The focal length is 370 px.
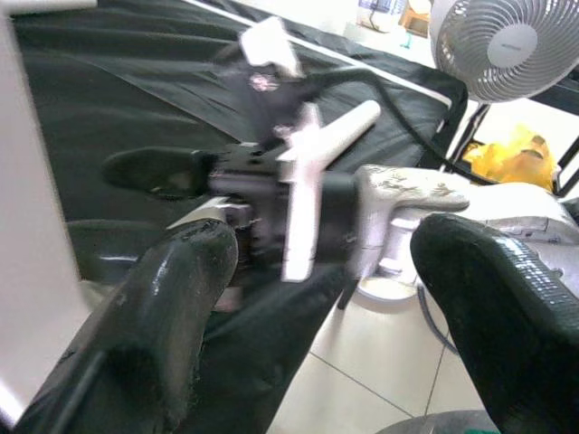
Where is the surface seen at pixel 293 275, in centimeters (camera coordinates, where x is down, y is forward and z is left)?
(2.6, 16.5, 0.0)

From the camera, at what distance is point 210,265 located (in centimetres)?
8.3

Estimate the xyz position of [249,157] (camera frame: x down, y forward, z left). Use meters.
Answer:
(-0.029, 0.180, 0.021)

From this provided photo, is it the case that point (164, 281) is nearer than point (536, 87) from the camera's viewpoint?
Yes

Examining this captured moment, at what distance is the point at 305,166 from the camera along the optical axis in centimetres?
15.9

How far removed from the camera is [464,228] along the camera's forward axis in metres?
0.083

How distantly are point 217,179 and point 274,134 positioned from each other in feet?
0.120

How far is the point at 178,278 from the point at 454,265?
0.197 feet

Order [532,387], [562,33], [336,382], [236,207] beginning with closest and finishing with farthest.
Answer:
[532,387], [236,207], [562,33], [336,382]

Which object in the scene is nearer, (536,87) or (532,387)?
(532,387)

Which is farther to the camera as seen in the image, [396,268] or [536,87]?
[536,87]

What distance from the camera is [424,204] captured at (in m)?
0.162

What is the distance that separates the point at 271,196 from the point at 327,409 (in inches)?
34.06

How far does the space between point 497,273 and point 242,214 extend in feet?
0.362

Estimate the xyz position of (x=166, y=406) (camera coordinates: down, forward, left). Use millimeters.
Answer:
(33, 63, 22)

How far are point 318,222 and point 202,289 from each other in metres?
0.096

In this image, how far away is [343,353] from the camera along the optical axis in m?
0.999

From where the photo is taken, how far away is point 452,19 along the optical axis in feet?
2.242

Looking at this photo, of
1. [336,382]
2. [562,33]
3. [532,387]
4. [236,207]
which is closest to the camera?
[532,387]

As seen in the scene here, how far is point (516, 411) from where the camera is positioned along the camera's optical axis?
0.064m

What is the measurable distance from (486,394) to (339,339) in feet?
3.330

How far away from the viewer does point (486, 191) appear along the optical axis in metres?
0.184

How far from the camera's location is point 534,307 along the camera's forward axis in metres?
0.061
